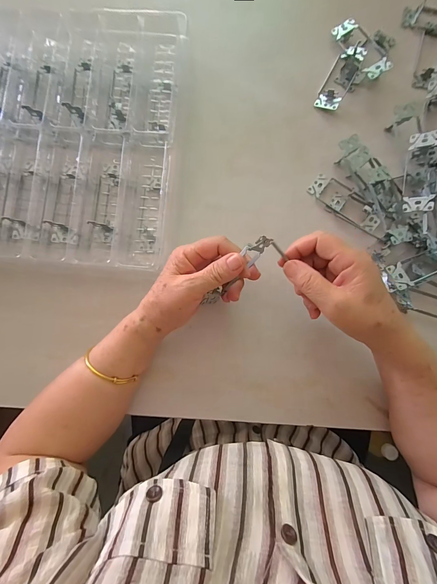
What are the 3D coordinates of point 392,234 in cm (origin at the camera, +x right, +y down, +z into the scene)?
(22.3, -7.3, 35.1)

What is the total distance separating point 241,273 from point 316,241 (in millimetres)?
82

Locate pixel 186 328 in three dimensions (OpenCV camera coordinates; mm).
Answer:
(-42, 47, 354)

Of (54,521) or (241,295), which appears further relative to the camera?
(241,295)

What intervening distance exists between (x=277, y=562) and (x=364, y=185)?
1.334 feet

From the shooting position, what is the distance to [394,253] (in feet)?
1.239

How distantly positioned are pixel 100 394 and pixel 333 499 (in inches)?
9.80

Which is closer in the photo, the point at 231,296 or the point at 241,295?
the point at 231,296

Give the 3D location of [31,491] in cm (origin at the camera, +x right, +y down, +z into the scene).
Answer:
(-15.9, 17.0, 23.4)

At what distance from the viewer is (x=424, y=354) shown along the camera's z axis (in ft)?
0.881

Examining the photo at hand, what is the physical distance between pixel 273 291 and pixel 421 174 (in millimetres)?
257

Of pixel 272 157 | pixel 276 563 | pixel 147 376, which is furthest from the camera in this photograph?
pixel 272 157

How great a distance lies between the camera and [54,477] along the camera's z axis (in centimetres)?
25.6

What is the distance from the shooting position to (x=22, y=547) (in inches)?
7.89

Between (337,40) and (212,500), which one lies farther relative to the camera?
(337,40)

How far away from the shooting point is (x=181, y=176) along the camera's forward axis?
1.244 feet

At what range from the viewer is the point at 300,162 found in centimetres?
38.9

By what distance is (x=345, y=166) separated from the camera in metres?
0.383

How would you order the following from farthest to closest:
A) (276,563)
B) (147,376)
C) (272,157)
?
(272,157) > (147,376) > (276,563)

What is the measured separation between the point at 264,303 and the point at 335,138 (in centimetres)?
25.3

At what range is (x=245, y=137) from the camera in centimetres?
39.0

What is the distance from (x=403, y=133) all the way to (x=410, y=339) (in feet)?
0.968

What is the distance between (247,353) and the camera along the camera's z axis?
36.5 centimetres
